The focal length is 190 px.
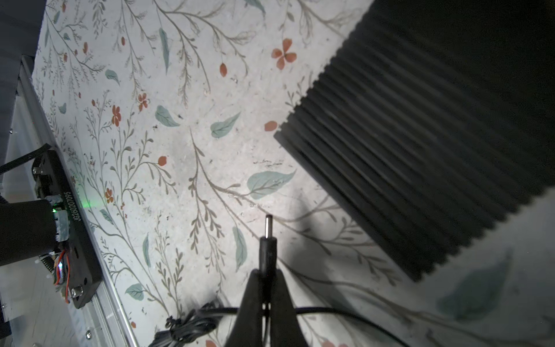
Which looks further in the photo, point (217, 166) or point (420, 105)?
point (217, 166)

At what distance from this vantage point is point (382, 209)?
8.5cm

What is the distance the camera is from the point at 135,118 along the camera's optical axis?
0.572ft

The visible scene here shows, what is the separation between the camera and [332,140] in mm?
94

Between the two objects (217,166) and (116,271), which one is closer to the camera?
(217,166)

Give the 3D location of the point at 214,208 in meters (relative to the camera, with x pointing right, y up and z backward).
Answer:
(-0.036, -0.025, -0.132)

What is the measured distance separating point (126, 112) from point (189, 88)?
3.41 inches

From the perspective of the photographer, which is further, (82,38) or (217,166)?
(82,38)

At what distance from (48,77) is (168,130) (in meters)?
0.281

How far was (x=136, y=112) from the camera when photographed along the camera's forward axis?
17.3cm

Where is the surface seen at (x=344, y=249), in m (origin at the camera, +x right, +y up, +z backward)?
(0.037, -0.036, -0.093)

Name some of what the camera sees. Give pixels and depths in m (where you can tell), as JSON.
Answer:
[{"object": "small black barrel plug", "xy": [266, 240]}, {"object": "flat black ribbed switch box", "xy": [421, 135], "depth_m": 0.077}]

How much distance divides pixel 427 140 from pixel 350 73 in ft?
0.135

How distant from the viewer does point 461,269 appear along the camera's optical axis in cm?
7.3

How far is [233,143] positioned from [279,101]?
0.124 feet

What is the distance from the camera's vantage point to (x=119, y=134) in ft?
0.620

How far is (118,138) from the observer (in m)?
0.190

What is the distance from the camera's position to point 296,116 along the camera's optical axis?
0.337 ft
